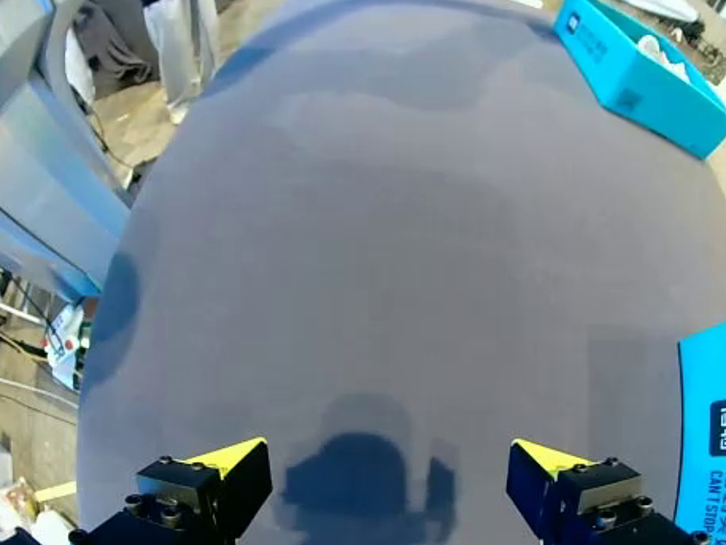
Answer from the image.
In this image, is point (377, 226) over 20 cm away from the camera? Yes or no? Yes
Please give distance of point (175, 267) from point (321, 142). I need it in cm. 20.3
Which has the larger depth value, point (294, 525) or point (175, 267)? point (175, 267)
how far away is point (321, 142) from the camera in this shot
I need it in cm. 35.4
